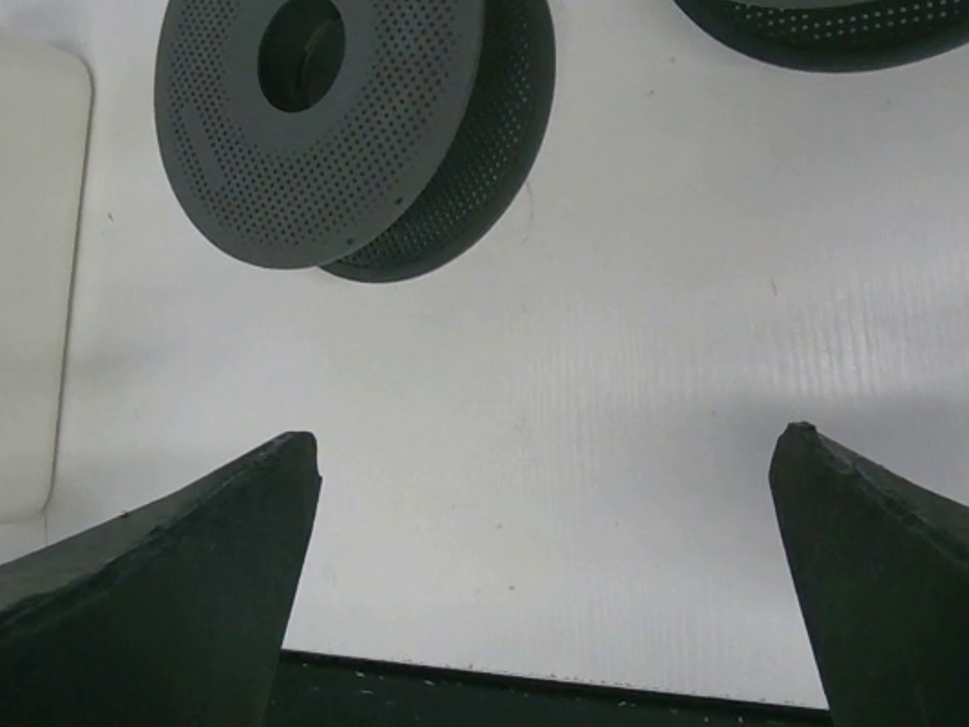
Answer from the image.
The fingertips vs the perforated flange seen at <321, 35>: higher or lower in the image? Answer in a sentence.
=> The fingertips are lower in the image.
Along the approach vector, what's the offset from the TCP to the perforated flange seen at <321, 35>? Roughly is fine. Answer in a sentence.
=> The gripper's remaining advance to be level with the perforated flange seen at <321, 35> is 11 inches.
